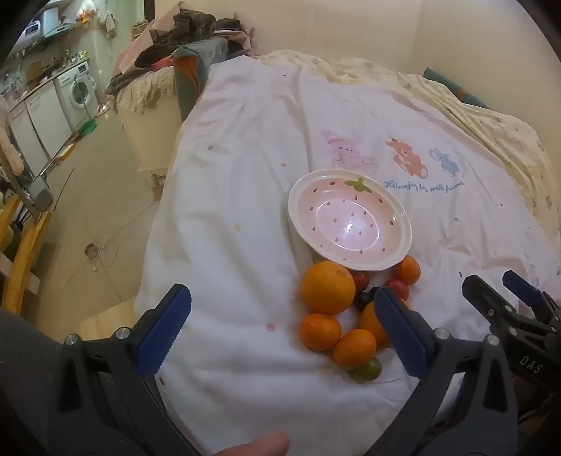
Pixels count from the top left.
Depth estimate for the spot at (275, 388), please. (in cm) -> approximately 16.5 centimeters
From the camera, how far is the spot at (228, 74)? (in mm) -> approximately 484 millimeters
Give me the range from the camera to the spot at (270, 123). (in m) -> approximately 0.455 meters
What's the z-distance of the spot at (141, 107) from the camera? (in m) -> approximately 0.564 meters
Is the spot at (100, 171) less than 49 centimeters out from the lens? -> no
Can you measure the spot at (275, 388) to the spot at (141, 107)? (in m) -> approximately 0.855 meters
